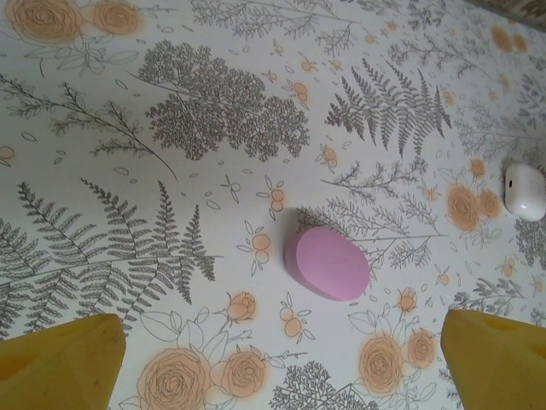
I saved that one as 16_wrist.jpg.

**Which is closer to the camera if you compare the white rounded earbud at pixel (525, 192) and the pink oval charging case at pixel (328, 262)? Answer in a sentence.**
Depth-wise, of the white rounded earbud at pixel (525, 192) and the pink oval charging case at pixel (328, 262), the nearer is the pink oval charging case.

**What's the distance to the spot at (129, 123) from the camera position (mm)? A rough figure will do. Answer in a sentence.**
The depth of the spot at (129, 123) is 213mm.

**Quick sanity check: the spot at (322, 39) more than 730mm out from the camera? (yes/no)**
No.

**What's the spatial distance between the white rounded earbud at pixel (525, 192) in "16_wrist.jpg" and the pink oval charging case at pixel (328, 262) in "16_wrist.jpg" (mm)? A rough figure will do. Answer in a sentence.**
The distance separating the white rounded earbud at pixel (525, 192) in "16_wrist.jpg" and the pink oval charging case at pixel (328, 262) in "16_wrist.jpg" is roughly 254mm.

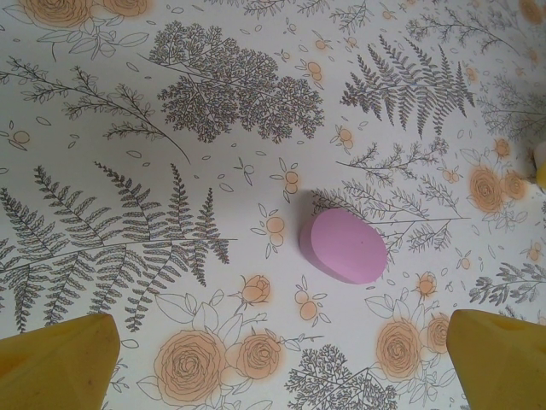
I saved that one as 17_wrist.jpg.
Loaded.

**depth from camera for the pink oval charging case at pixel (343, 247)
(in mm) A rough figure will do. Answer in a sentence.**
The pink oval charging case at pixel (343, 247) sits 213mm from the camera.

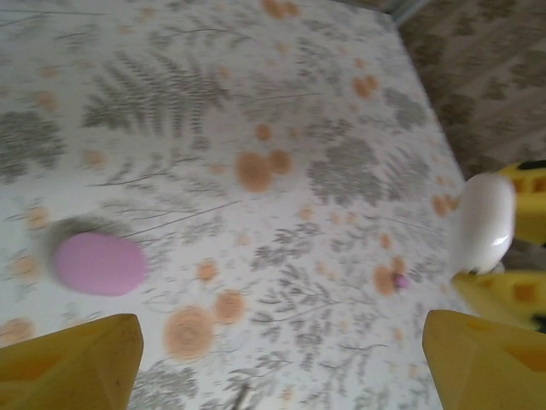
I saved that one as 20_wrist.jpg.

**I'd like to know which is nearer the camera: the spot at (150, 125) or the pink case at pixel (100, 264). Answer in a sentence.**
The nearer to the camera, of the spot at (150, 125) and the pink case at pixel (100, 264), is the pink case at pixel (100, 264).

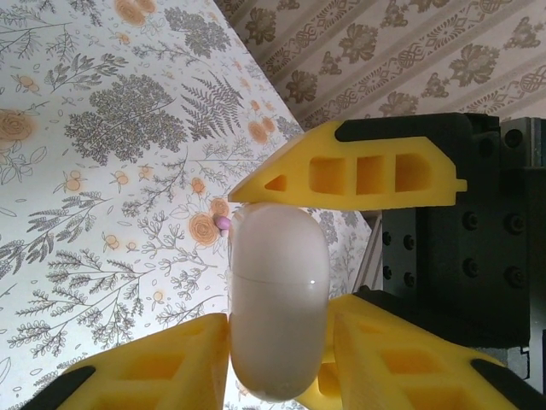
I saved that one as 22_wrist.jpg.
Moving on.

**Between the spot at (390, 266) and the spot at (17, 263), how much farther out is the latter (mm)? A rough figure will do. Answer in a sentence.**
Compared with the spot at (390, 266), the spot at (17, 263) is farther from the lens by 100mm.

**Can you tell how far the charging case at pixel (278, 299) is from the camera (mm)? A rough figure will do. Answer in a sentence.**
The charging case at pixel (278, 299) sits 66mm from the camera.

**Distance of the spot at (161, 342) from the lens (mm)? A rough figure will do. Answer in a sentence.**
The camera sees the spot at (161, 342) at a depth of 70mm.

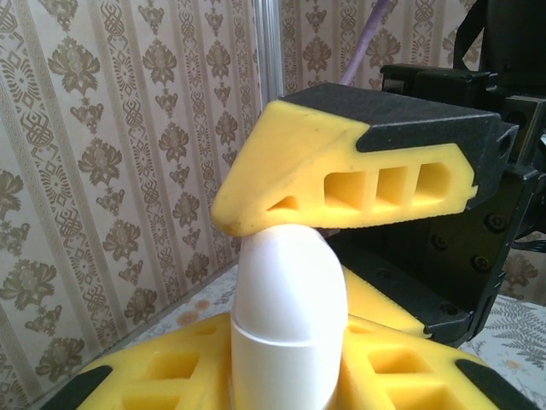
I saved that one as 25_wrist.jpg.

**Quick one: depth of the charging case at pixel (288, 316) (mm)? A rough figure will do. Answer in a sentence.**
The charging case at pixel (288, 316) has a depth from the camera of 53mm.

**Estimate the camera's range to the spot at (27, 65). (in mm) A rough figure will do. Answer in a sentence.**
The camera sees the spot at (27, 65) at a depth of 412mm.

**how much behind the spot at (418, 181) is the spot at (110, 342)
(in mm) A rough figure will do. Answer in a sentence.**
Compared with the spot at (418, 181), the spot at (110, 342) is farther from the lens by 486mm.

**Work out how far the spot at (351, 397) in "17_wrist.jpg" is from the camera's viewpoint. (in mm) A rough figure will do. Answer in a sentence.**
Judging by eye, the spot at (351, 397) in "17_wrist.jpg" is 220mm from the camera.

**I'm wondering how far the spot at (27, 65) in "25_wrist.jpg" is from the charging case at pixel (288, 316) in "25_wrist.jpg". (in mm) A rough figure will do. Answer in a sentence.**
The distance from the charging case at pixel (288, 316) in "25_wrist.jpg" to the spot at (27, 65) in "25_wrist.jpg" is 514mm.

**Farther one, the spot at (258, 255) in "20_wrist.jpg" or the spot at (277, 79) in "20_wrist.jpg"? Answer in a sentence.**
Of the spot at (258, 255) in "20_wrist.jpg" and the spot at (277, 79) in "20_wrist.jpg", the one farther from the camera is the spot at (277, 79) in "20_wrist.jpg".

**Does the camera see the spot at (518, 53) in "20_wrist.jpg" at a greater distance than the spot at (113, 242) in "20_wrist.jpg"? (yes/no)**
Yes.

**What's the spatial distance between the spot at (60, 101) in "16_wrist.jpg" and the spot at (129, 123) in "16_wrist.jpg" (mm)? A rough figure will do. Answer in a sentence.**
A string stretched from the spot at (60, 101) in "16_wrist.jpg" to the spot at (129, 123) in "16_wrist.jpg" would measure 40mm.

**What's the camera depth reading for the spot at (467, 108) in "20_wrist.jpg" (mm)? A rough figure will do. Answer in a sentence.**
Relative to the camera, the spot at (467, 108) in "20_wrist.jpg" sits at a depth of 674mm.

